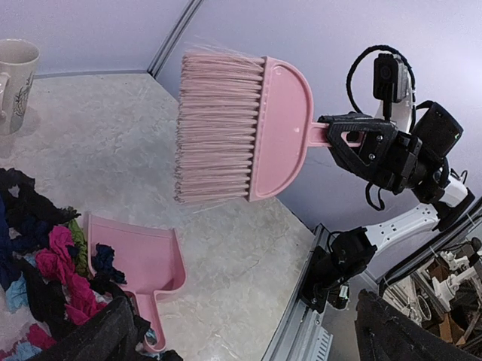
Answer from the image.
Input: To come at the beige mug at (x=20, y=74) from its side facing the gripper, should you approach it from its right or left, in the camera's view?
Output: right
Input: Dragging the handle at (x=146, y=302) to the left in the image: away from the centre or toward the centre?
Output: away from the centre
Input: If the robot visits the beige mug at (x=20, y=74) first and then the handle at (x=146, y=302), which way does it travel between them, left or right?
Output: right
